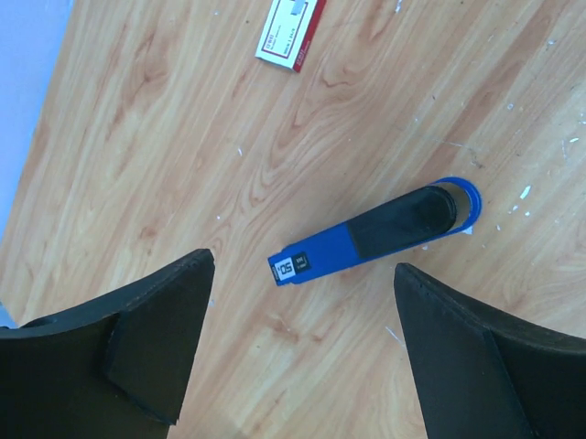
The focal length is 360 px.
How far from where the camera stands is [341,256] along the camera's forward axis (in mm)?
226

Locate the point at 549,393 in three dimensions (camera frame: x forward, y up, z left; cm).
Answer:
(6.2, -3.0, -4.4)

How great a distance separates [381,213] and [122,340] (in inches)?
6.13

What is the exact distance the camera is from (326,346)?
0.29 metres

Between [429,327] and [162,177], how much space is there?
0.32 meters

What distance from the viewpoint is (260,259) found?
12.43 inches

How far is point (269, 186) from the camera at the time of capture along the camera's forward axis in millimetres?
305

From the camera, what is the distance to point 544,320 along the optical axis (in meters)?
0.22

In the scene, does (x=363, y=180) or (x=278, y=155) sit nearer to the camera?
(x=363, y=180)

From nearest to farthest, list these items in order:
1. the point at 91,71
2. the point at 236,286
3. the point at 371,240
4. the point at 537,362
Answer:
the point at 537,362 < the point at 371,240 < the point at 236,286 < the point at 91,71

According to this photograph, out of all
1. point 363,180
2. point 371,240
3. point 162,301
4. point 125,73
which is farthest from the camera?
point 125,73

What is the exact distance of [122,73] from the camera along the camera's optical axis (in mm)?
378

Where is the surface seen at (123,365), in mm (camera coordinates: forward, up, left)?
(85, -34, 42)

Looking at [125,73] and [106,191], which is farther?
[106,191]

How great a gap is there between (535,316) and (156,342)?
226 millimetres

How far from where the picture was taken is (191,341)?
131mm

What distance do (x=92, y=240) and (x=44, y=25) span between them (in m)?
0.25

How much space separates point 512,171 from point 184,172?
0.907 ft

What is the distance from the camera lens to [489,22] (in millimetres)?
222

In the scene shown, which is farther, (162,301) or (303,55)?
(303,55)

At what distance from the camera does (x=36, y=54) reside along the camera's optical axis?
411 millimetres

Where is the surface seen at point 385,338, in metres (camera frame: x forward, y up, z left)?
(0.269, -0.087, -0.066)

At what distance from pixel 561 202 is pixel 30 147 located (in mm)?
581
